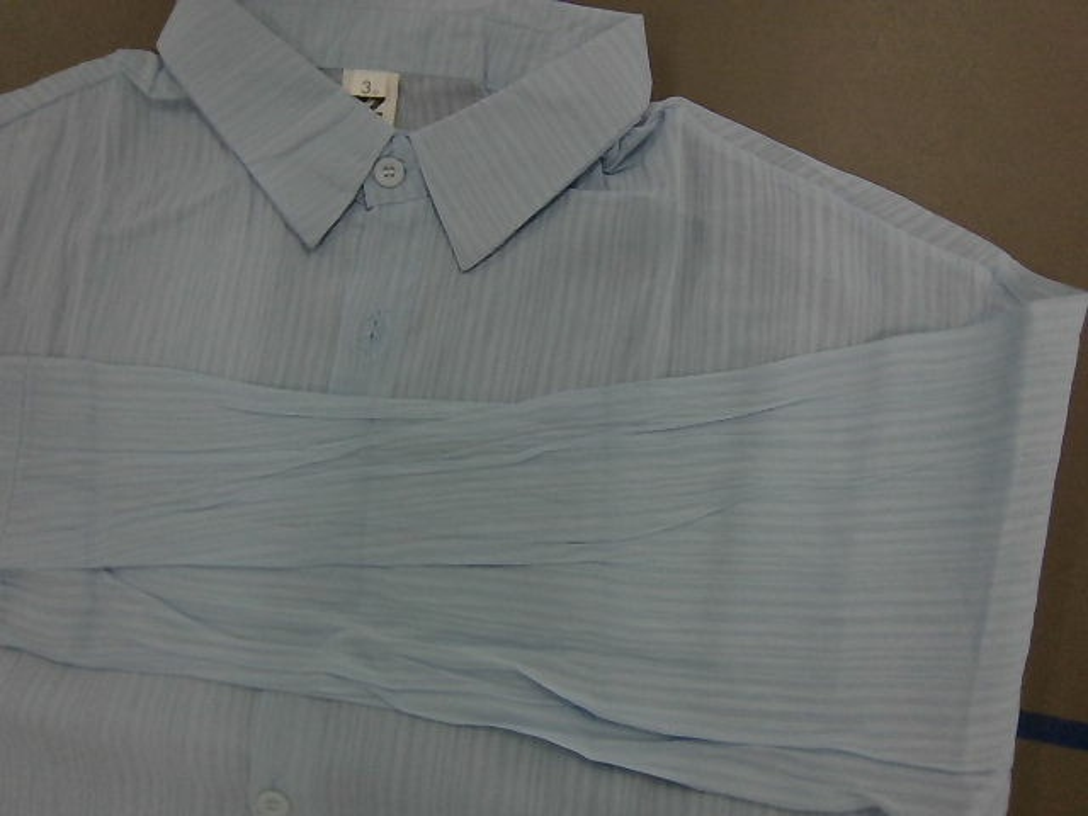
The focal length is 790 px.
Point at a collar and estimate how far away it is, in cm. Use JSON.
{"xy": [549, 60], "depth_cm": 33.2}
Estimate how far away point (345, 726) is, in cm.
29.1
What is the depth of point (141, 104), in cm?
34.6
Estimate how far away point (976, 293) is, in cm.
30.5
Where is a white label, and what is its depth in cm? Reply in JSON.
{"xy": [371, 85], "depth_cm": 33.7}
